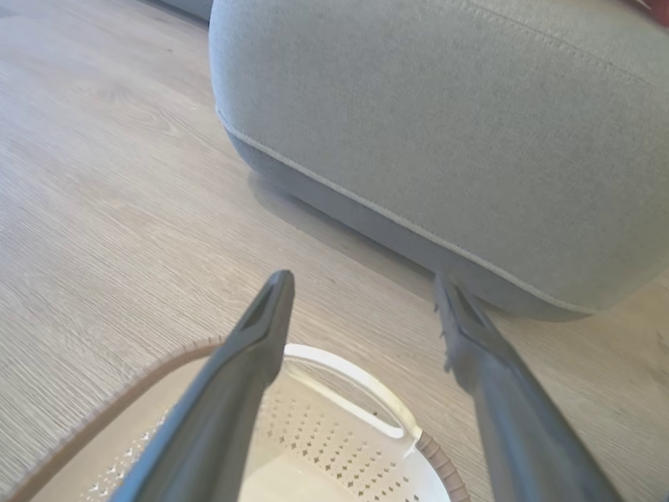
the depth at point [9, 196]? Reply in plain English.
Looks like 19.9 inches.
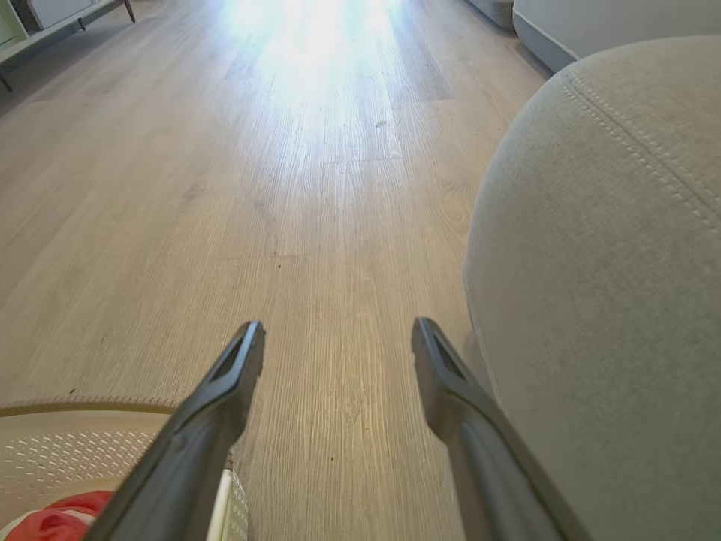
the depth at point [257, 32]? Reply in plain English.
Looks like 66.6 inches.
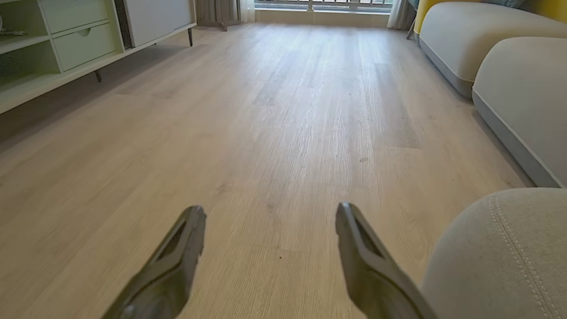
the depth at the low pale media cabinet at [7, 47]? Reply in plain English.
Looks like 43.7 inches.
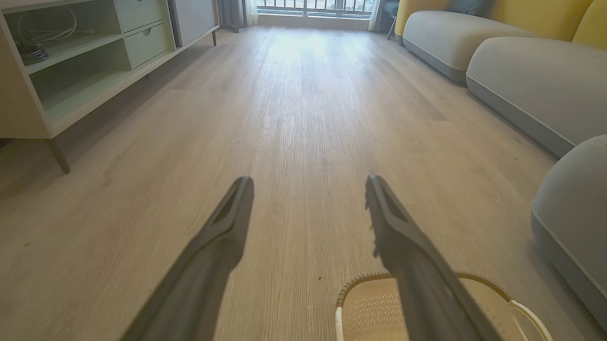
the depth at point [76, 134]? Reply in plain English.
Looks like 47.1 inches.
